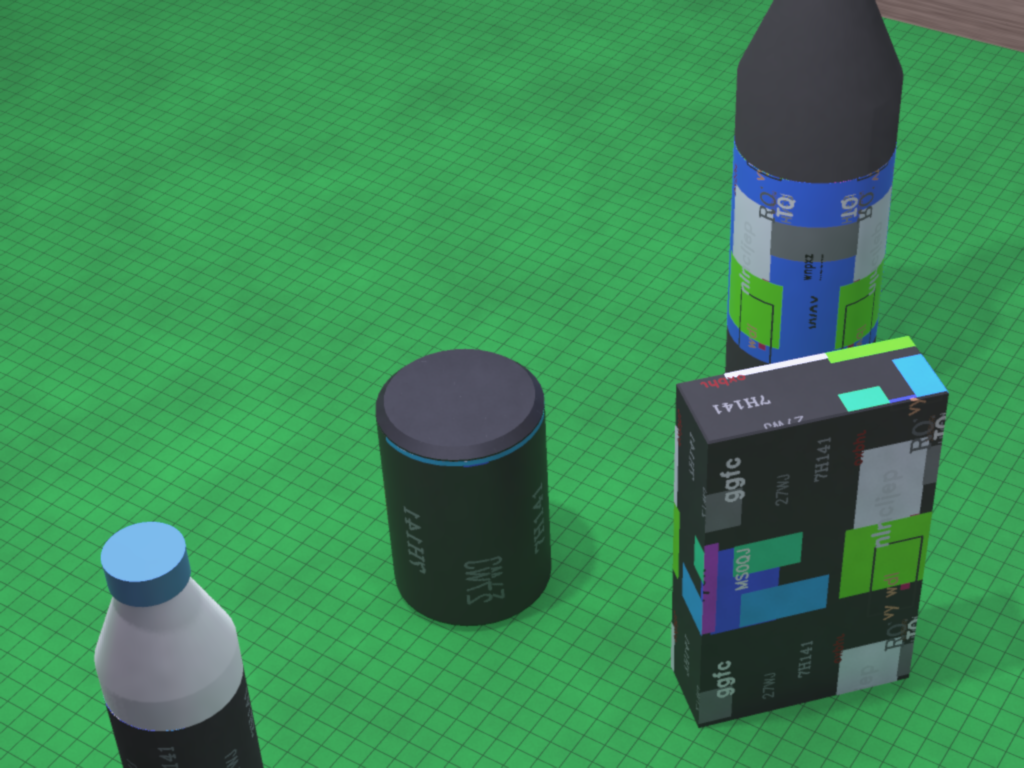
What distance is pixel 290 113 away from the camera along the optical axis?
120.5 cm

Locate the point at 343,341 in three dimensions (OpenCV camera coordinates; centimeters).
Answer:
(-9.2, -2.3, 101.8)

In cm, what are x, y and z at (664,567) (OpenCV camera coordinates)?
(7.2, 8.6, 87.5)

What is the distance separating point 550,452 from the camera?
37.04 inches

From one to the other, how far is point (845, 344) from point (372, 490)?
0.245m

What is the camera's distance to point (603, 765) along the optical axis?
787 mm

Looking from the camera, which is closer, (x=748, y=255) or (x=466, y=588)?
(x=466, y=588)

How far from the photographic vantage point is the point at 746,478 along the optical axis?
71.1 cm

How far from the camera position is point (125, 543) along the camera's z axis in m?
0.665

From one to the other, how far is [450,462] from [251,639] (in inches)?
5.65

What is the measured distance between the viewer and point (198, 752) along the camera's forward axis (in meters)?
0.695

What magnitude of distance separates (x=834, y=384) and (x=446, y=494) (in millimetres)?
177

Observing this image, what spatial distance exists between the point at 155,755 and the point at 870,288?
41.6 cm

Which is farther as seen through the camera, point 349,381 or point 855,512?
point 349,381

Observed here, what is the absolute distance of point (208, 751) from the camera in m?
0.697

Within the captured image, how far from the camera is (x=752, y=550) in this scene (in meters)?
0.737

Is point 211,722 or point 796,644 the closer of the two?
point 211,722
